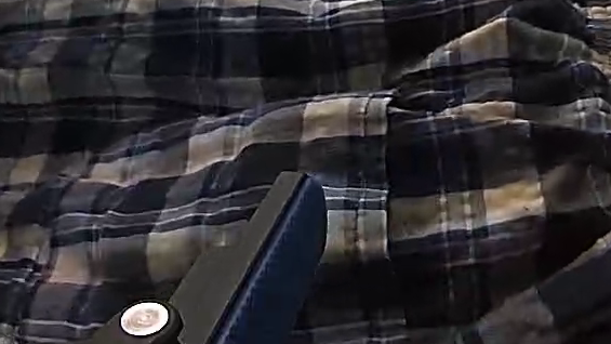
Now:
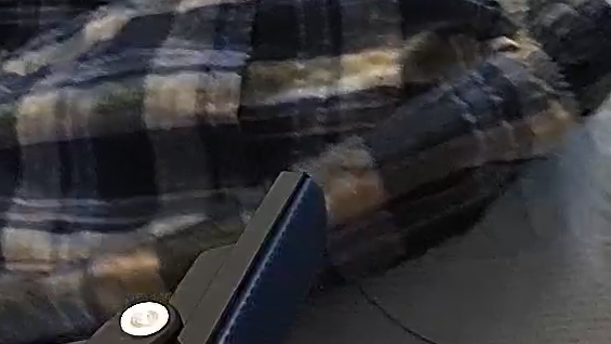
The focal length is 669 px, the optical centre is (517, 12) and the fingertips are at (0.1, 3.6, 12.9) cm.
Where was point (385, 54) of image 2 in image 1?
[525, 188]
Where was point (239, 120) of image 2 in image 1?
[390, 255]
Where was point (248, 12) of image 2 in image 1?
[379, 147]
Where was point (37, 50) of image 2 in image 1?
[130, 156]
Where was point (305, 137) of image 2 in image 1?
[457, 268]
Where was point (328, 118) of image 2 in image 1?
[478, 250]
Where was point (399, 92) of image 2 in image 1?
[545, 222]
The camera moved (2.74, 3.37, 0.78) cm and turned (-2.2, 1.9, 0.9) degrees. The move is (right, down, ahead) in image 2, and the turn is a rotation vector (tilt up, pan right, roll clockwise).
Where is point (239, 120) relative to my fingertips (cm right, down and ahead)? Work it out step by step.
In image 1: (390, 255)
Lens distortion: too large to triangulate
Depth by eye ~ 15.8 cm
Right of the camera ~ -7.1 cm
Down from the camera ~ 2.7 cm
Offset = (right, down, depth) - fingertips = (-7.1, 2.7, 15.8) - (0.1, 3.6, 12.9) = (-7.2, -0.9, 2.9) cm
Would closing now pinch that exact spot? no
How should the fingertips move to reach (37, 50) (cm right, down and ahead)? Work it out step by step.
In image 1: (130, 156)
Lens distortion: too large to triangulate
Depth by eye ~ 19.6 cm
Right of the camera ~ -17.4 cm
Down from the camera ~ 1.4 cm
Offset = (right, down, depth) - fingertips = (-17.4, 1.4, 19.6) - (0.1, 3.6, 12.9) = (-17.5, -2.2, 6.7) cm
Would closing now pinch that exact spot? no
